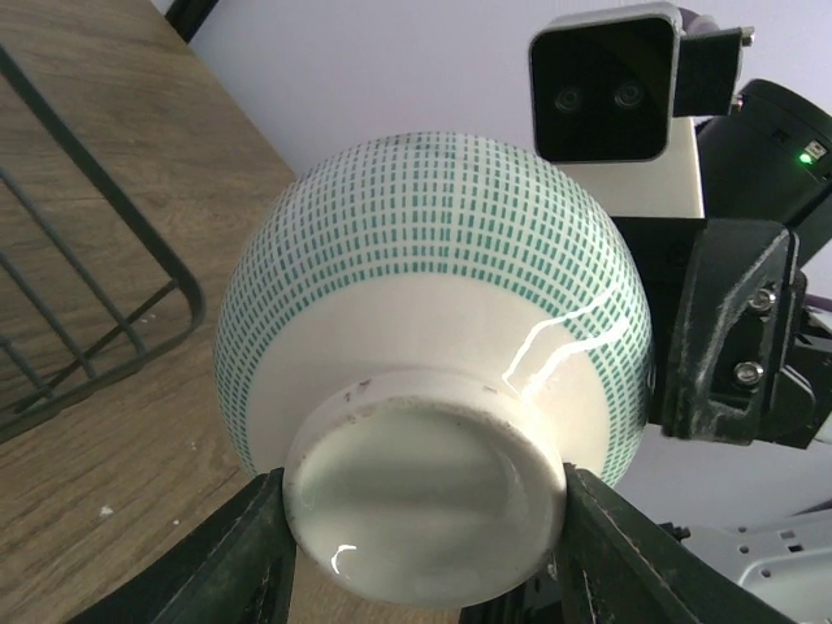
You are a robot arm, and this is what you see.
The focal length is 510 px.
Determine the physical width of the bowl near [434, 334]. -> The bowl near [434, 334]: about 86 millimetres.
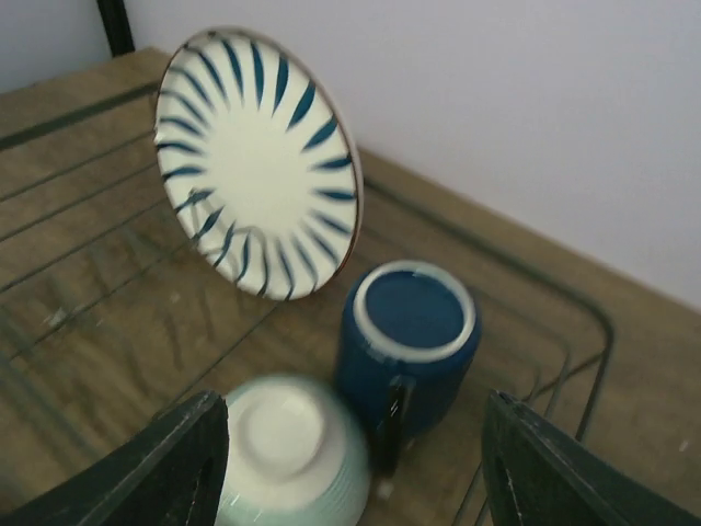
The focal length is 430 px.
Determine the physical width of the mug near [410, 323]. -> The mug near [410, 323]: about 75 millimetres.
